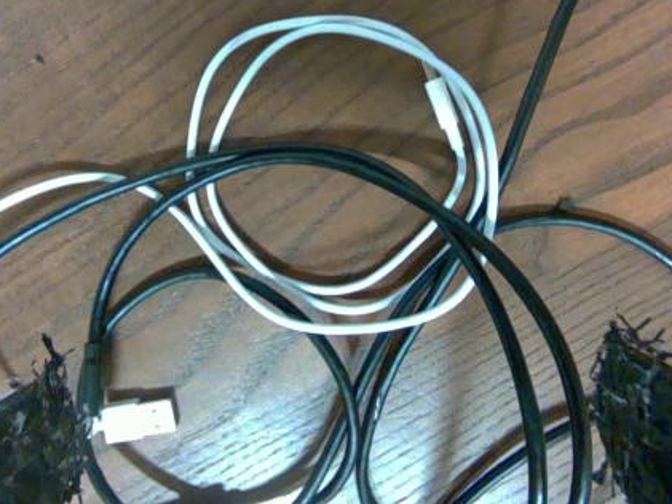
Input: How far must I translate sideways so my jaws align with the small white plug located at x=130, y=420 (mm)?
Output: Close to 71 mm left.
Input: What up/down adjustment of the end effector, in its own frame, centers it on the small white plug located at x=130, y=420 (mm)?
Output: Move 78 mm down.
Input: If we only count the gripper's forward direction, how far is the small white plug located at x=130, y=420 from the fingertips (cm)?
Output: About 7.1 cm along the axis.
